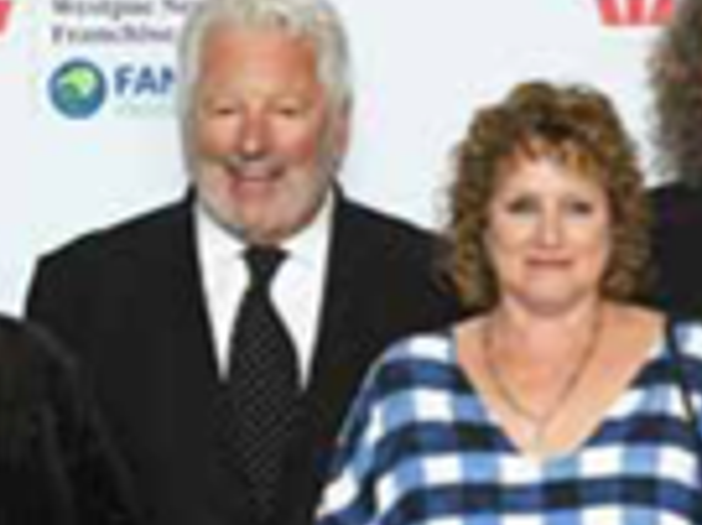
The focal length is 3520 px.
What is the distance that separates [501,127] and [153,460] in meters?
0.65

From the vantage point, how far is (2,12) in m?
5.25

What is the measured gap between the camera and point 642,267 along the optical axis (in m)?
3.93

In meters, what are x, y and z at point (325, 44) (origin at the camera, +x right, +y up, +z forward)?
(-0.03, 0.26, 4.28)

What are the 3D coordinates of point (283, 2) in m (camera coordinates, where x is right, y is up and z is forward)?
(-0.08, 0.31, 4.26)

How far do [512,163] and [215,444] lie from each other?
0.60 meters

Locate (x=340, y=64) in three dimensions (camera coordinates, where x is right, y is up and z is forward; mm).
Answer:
(-13, 241, 4307)

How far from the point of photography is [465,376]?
3826mm

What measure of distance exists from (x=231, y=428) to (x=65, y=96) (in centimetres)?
117

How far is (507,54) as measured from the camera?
524cm

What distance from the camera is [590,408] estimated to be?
378 centimetres

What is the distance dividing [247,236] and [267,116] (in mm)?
167

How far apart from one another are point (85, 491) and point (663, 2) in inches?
66.2

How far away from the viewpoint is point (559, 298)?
380 cm

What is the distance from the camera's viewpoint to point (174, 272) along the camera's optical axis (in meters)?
4.32

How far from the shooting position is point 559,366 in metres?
3.83

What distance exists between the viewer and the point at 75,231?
5300mm
